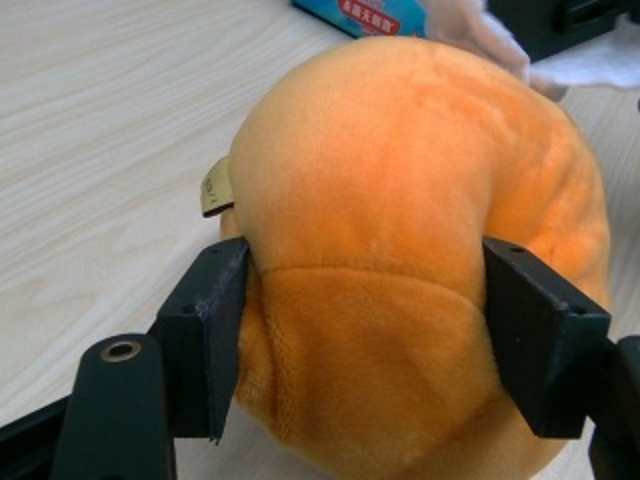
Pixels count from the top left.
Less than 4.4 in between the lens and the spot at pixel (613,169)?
no
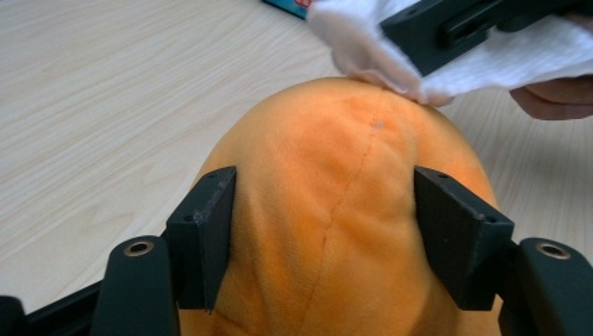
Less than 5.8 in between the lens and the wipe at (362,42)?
yes
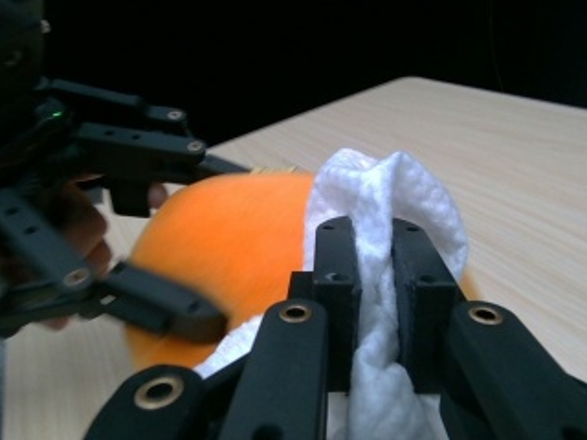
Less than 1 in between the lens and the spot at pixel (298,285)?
no
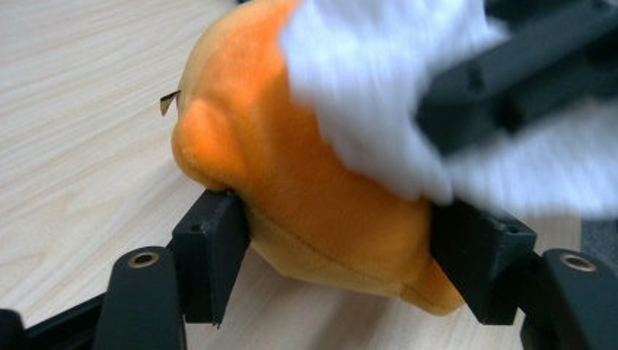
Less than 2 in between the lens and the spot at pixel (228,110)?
no
